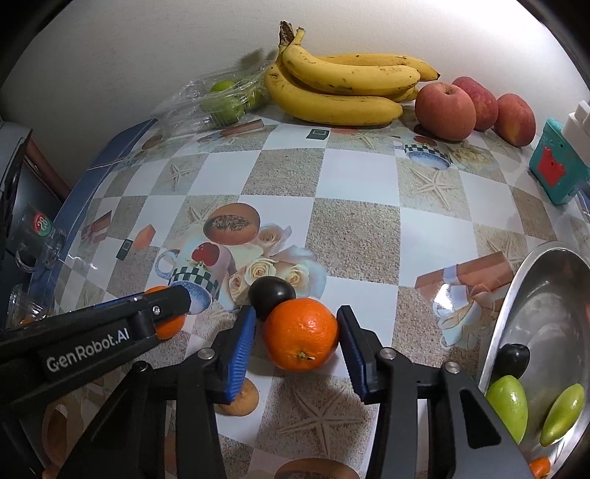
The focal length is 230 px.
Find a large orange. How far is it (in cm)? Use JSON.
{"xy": [299, 331], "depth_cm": 10.0}
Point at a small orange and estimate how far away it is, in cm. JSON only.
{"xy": [169, 328], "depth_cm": 12.5}
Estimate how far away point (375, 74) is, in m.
0.167
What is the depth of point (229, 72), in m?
0.290
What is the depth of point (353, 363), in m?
0.082
